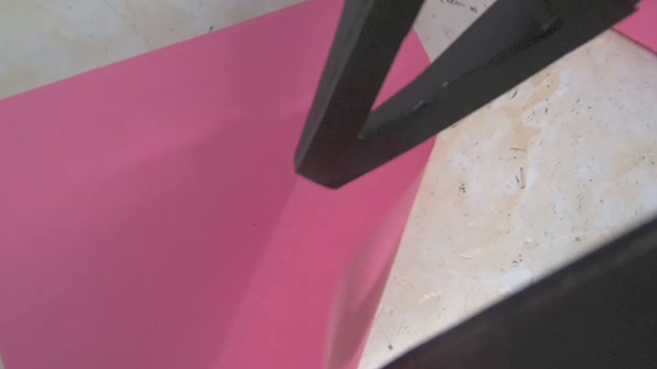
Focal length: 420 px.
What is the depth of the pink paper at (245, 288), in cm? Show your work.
Physical span: about 15.5 cm
Edges: (4, 367), (401, 238)
Span in pixels = sqrt((401 - 4)^2 + (367 - 238)^2) = 417 px
Distance from the camera = focal length * physical span / span in pixels = 420 * 15.5 / 417 = 15.6 cm
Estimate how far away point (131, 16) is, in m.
0.161
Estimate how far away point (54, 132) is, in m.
0.156
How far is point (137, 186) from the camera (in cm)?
15.9
